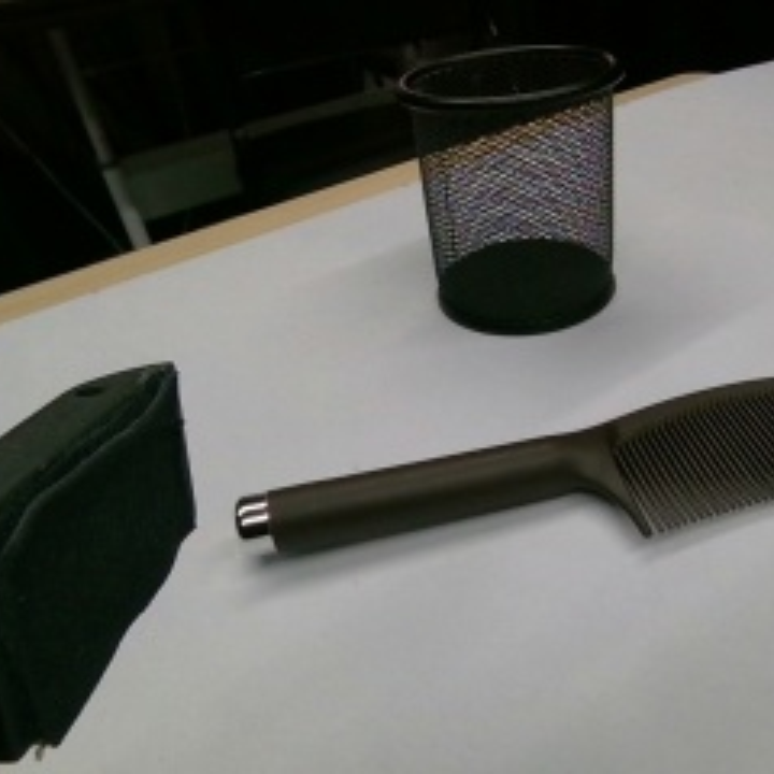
### If this photo were flipped top-to-bottom, would the comb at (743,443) appear to the right or left of the handle?
A) right B) left
A) right

### When passing the handle over to the comb, does the object travel leftward in the photo?
A) yes B) no
B) no

